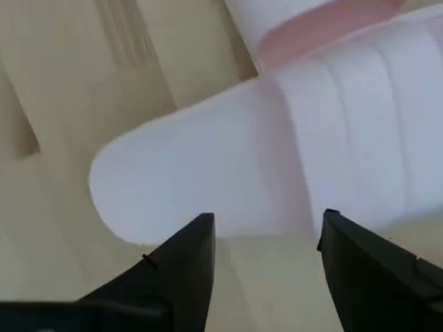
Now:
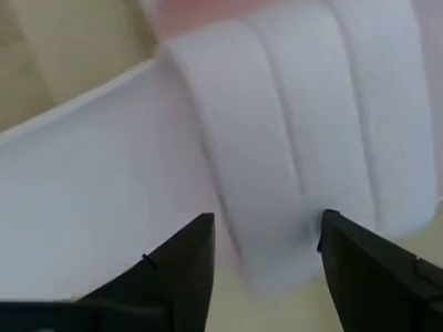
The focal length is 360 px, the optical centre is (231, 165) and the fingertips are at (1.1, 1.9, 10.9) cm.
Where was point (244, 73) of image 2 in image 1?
[321, 95]
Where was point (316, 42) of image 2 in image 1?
[368, 74]
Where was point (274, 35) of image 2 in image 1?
[341, 70]
